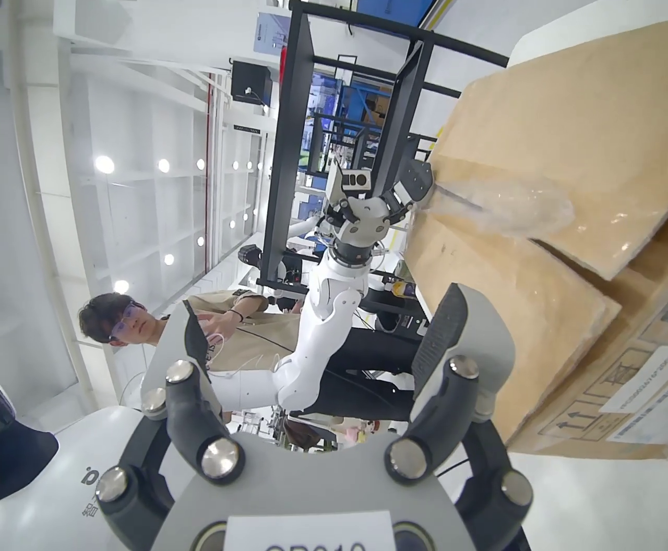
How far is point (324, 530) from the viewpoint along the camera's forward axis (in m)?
0.055

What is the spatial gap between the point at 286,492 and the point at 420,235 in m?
0.343

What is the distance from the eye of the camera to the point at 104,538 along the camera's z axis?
24.3cm

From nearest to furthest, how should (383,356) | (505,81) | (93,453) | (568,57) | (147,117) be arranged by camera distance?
1. (568,57)
2. (505,81)
3. (93,453)
4. (383,356)
5. (147,117)

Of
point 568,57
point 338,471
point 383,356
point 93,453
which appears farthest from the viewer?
point 383,356

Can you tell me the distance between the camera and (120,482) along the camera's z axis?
62mm

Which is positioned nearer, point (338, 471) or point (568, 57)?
point (338, 471)

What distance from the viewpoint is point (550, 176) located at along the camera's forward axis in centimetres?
15.0

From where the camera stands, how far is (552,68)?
16.1 cm

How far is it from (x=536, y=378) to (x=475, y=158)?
8.09 inches

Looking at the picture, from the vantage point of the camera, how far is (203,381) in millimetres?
74

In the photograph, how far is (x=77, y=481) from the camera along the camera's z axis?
0.923 ft

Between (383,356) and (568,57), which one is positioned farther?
(383,356)

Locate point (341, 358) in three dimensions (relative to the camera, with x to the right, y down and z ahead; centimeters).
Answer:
(5.9, 30.4, 94.2)

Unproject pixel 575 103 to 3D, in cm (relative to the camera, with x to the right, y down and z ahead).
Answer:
(15.9, -11.1, 13.9)

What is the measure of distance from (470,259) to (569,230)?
9.6cm

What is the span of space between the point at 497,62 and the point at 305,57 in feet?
1.668

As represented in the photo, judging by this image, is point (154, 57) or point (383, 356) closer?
point (383, 356)

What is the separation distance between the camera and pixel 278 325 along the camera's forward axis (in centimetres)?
109.9

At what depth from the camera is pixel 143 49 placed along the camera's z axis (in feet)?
9.349

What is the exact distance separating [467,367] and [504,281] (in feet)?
0.475

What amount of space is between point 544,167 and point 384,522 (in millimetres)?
212

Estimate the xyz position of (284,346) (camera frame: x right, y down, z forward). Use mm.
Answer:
(-168, 287, 1036)
